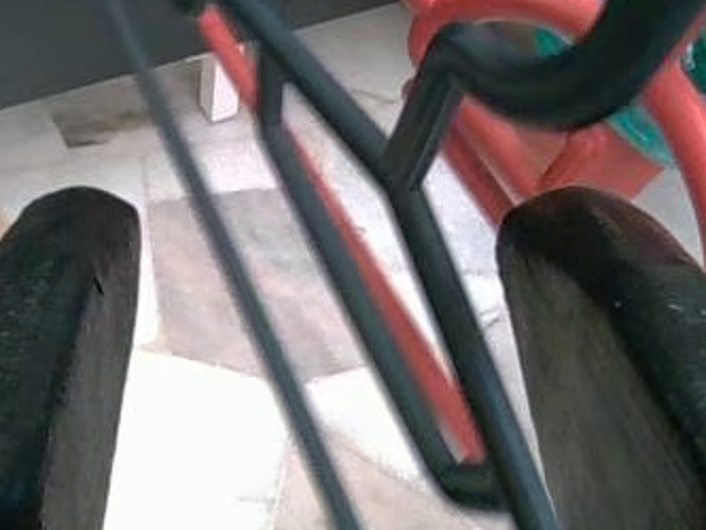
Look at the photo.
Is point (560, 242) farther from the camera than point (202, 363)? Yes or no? No.
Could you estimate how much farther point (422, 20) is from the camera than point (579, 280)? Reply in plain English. 106 mm more distance.
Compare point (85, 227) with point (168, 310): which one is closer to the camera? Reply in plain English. Point (85, 227).
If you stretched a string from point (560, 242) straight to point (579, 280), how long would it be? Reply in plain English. roughly 7 mm
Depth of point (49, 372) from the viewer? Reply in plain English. Roughly 63 mm.
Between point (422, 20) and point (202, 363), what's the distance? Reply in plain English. ~777 mm
